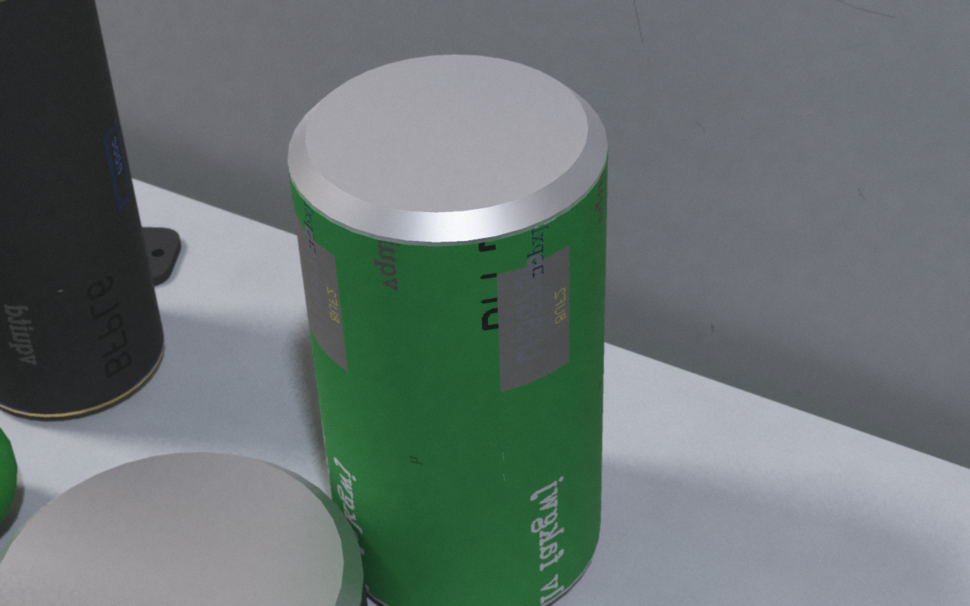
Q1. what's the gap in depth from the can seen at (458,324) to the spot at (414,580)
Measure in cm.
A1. 5.2 centimetres

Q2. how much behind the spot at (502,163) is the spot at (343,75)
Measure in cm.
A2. 16.0 centimetres

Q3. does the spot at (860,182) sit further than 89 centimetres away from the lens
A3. no

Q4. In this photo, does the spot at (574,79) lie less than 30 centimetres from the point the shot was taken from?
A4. no

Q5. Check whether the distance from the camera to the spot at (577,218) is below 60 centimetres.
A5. yes

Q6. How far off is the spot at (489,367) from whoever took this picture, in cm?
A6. 33.5 centimetres

